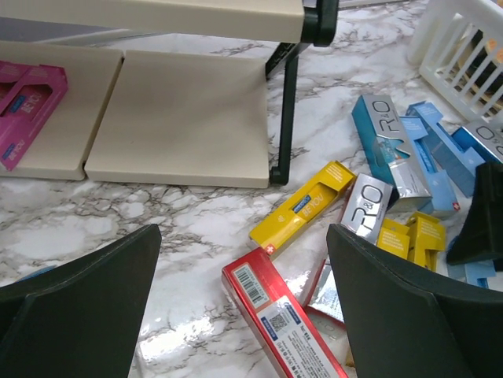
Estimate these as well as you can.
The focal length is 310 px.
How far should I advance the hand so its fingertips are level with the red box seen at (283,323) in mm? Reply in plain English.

Roughly 12 mm.

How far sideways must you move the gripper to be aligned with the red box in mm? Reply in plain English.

35 mm right to line up with the red box.

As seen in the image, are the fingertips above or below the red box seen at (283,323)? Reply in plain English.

In the image, the fingertips are above the red box seen at (283,323).

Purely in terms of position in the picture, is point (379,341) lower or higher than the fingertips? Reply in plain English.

In the picture, point (379,341) appears lower than the fingertips.

